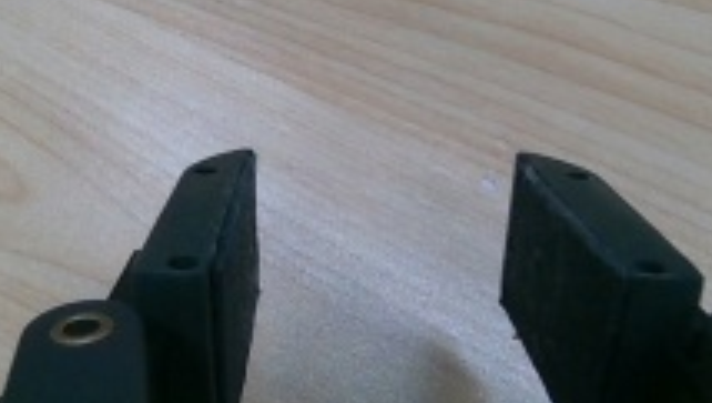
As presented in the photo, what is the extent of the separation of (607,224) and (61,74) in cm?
11.1

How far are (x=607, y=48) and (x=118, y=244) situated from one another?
0.365 feet

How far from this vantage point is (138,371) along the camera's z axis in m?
0.062

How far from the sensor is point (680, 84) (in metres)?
0.157

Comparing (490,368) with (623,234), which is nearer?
(623,234)

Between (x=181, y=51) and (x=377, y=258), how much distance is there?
61 millimetres

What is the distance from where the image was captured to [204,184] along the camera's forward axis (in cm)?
9.1

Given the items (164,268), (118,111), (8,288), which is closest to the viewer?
(164,268)

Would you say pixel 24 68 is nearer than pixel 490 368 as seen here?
No

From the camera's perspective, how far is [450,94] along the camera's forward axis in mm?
150

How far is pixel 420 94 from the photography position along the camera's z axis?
14.9 cm

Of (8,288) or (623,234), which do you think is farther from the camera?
(8,288)

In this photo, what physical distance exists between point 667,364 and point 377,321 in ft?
0.182

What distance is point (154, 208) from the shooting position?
0.427 feet

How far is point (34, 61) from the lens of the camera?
145 mm

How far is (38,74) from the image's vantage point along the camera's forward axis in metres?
0.143

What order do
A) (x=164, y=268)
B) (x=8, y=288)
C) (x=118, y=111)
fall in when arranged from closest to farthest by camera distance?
(x=164, y=268) → (x=8, y=288) → (x=118, y=111)

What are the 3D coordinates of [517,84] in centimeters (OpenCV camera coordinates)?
(3.4, -2.5, 15.3)

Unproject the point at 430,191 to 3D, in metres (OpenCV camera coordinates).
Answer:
(0.014, -0.002, 0.137)

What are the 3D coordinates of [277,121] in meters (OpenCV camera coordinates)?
(-0.016, -0.016, 0.143)

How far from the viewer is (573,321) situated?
0.272 feet

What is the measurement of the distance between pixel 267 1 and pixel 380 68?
1.20 inches
